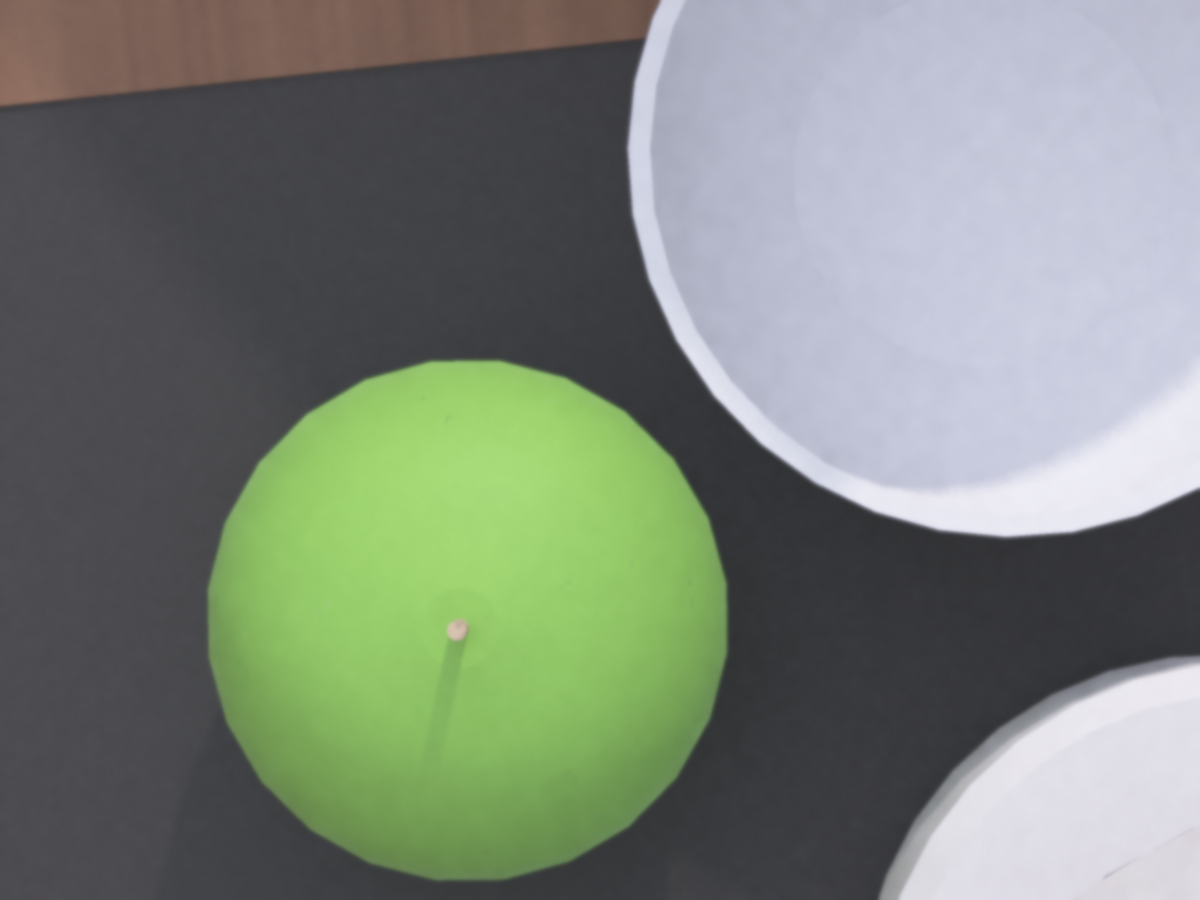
Report the depth value at point (1129, 99). Answer in centimeters. Roughly is fine. Number only.
57
For this image, determine the depth of point (469, 709). Answer in centimeters. Roughly is fine. Number only.
51
How far does the camera sit from point (104, 410) in centimeters? Roughly is fine. Number only.
58
